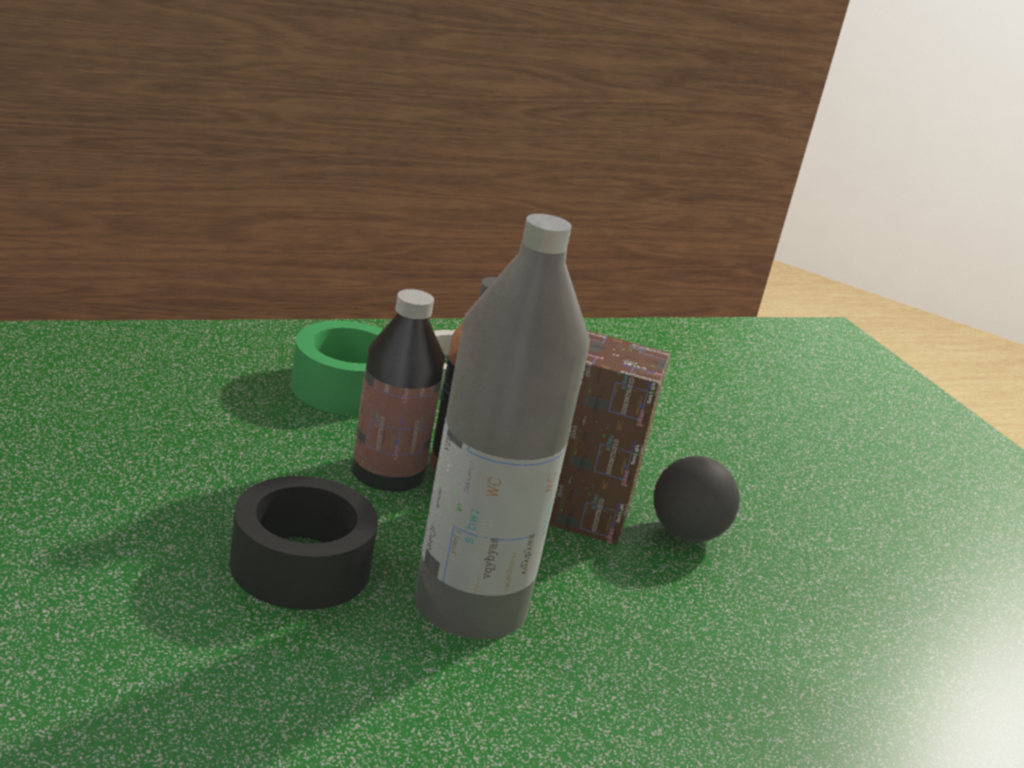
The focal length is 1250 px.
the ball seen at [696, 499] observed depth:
104.5 cm
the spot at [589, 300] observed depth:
171.7 cm
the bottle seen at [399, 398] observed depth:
103.2 cm
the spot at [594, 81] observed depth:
155.7 cm
